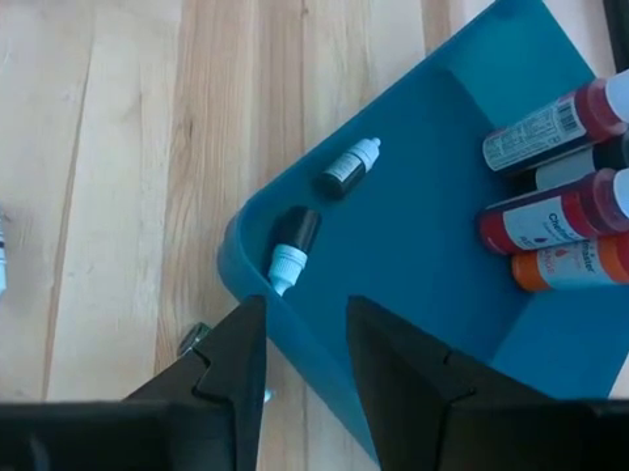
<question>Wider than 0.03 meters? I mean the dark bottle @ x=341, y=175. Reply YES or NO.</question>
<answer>NO</answer>
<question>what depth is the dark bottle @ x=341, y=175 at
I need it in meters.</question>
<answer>0.230 meters</answer>
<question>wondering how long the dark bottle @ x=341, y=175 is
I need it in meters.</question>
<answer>0.046 meters</answer>
